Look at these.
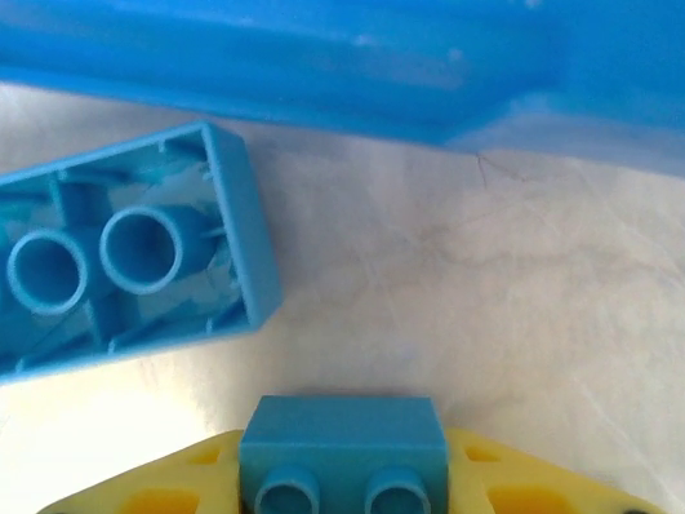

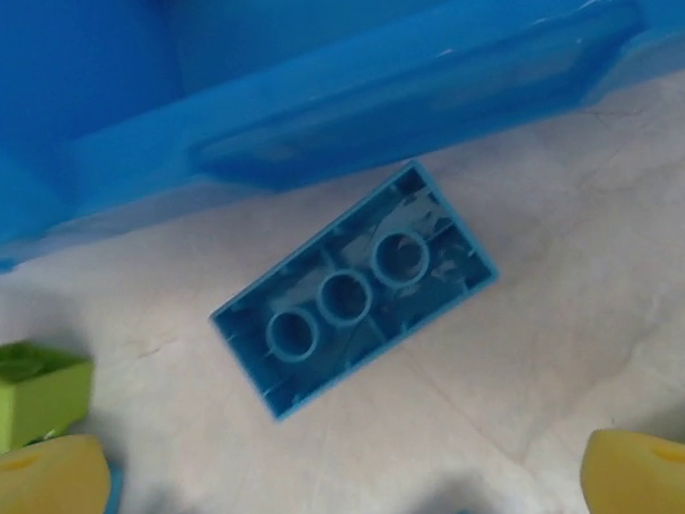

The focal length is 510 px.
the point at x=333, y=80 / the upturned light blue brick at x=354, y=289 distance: 5.7 cm.
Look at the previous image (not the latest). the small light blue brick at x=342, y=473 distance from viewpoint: 7.3 cm.
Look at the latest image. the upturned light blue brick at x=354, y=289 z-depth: 12.5 cm.
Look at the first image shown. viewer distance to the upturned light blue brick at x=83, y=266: 7.6 cm.
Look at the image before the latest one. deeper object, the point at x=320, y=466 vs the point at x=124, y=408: The point at x=124, y=408.
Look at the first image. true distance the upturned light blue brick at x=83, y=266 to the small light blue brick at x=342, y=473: 5.0 cm.
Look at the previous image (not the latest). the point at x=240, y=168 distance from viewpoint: 8.3 cm.
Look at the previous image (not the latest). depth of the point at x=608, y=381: 9.5 cm.
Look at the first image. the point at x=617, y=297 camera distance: 9.4 cm.
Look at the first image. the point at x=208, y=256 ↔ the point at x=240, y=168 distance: 1.6 cm.
